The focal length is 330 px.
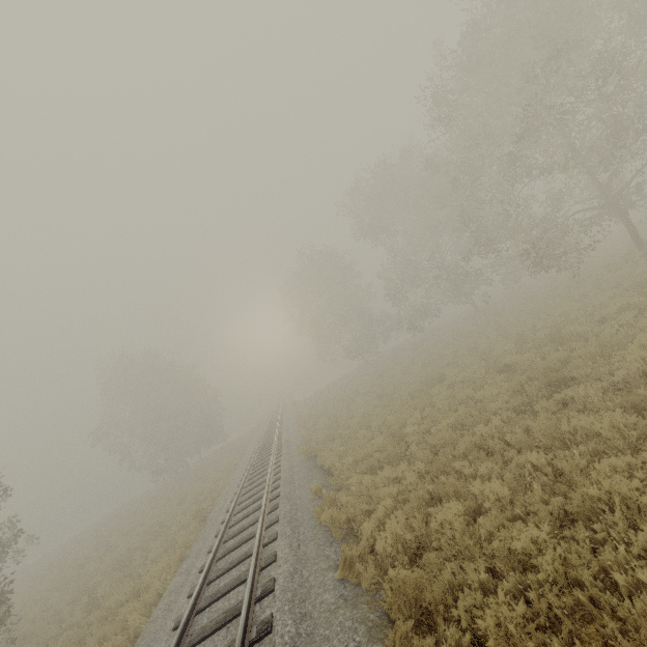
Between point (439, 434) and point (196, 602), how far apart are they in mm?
7172

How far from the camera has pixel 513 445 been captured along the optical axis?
7.80 m

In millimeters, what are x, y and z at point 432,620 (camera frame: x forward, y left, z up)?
(4548, -1502, -4081)

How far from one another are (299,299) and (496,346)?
94.3 feet

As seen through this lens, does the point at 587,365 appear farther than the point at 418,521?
Yes

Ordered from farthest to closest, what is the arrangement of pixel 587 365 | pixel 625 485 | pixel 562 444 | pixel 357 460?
1. pixel 357 460
2. pixel 587 365
3. pixel 562 444
4. pixel 625 485

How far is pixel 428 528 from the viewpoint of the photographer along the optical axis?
20.3ft

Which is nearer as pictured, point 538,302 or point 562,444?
point 562,444

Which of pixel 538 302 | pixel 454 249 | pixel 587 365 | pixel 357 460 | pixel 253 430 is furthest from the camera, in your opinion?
pixel 253 430

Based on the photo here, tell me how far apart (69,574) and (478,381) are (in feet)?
85.3

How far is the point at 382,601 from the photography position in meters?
5.32

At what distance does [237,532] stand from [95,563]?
16.0m

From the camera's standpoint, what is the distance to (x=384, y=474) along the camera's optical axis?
30.1 ft

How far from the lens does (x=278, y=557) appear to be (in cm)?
762

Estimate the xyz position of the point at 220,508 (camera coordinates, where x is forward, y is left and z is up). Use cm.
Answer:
(1526, 478, -856)

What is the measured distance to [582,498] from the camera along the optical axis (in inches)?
191

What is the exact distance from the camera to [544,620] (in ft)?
12.2

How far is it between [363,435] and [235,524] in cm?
592

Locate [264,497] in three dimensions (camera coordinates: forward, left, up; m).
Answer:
(11.72, 2.08, -6.16)

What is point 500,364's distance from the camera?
12.7 meters

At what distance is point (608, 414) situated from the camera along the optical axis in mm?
5938
